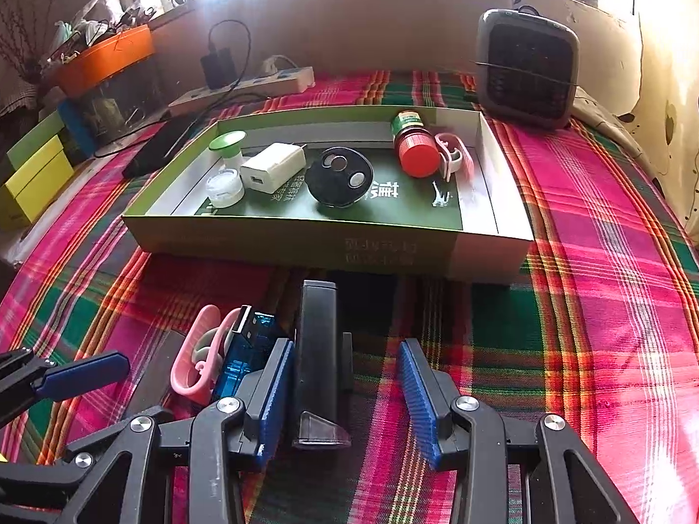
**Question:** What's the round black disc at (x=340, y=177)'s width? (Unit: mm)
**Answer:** 42 millimetres

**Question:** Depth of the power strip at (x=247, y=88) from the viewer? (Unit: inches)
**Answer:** 14.9 inches

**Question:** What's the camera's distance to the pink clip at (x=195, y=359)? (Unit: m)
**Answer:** 0.122 metres

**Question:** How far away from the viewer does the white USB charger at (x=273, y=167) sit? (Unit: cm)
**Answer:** 19.9 centimetres

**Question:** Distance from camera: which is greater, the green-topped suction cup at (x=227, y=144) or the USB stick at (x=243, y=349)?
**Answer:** the green-topped suction cup

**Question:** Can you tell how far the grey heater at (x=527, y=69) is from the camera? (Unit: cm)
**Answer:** 22.0 centimetres

